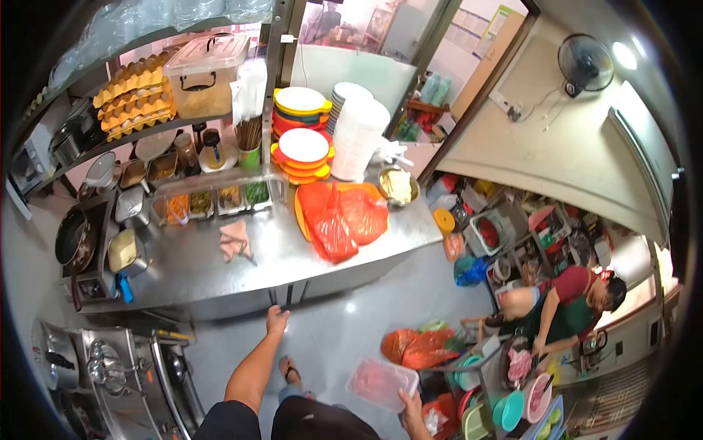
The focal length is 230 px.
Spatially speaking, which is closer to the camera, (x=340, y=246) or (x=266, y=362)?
(x=266, y=362)

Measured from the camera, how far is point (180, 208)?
2.238ft

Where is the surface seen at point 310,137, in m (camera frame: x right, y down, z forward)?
(-0.134, -0.351, 0.814)

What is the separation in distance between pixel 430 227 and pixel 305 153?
637mm

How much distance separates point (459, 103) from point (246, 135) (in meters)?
2.289

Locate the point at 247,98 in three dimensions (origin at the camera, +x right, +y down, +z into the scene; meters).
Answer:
(-0.275, -0.361, 0.509)

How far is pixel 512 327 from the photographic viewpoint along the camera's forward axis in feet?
3.338

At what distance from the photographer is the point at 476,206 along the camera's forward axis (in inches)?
70.40

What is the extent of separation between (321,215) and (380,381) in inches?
23.34

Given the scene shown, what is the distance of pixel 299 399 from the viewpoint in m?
0.681

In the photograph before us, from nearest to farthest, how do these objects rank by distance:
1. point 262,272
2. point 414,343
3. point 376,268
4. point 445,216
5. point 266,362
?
1. point 266,362
2. point 262,272
3. point 414,343
4. point 376,268
5. point 445,216

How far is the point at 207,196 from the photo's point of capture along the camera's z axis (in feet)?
2.490

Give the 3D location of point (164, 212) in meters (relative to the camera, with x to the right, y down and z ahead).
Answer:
(-0.699, -0.061, 0.660)

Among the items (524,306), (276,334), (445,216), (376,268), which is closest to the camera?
(276,334)

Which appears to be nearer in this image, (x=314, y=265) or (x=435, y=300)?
(x=314, y=265)

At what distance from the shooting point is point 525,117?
1.016 meters

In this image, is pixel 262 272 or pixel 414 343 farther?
pixel 414 343

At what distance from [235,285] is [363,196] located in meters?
0.559

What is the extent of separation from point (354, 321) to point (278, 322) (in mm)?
999

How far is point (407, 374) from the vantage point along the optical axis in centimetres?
55.4

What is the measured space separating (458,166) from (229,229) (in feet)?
5.670

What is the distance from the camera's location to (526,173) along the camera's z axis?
116.0cm

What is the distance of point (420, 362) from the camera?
1134mm
